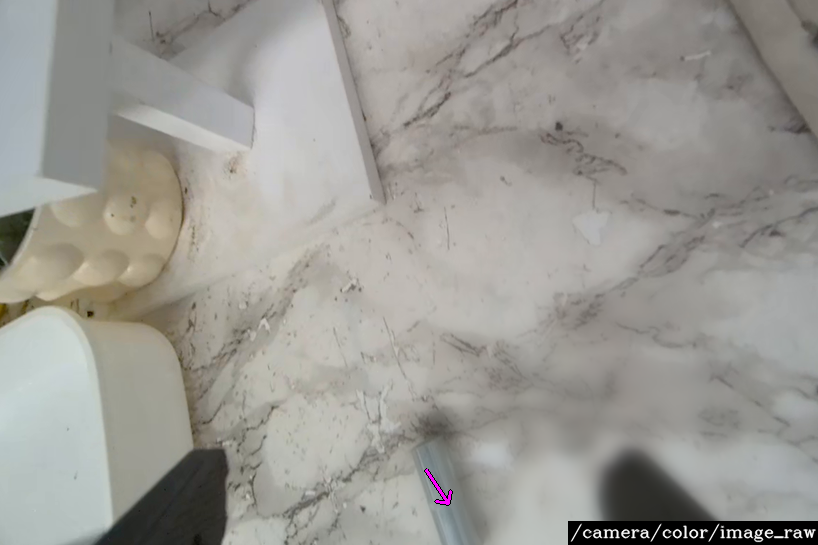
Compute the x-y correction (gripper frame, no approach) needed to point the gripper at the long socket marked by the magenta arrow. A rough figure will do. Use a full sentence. In its own frame, the gripper should go toward the long socket marked by the magenta arrow by 1 inch right and 5 inches down.
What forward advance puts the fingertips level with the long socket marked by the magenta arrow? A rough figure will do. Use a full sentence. Looking down the gripper's axis, the fingertips are behind the long socket marked by the magenta arrow by 3 inches.
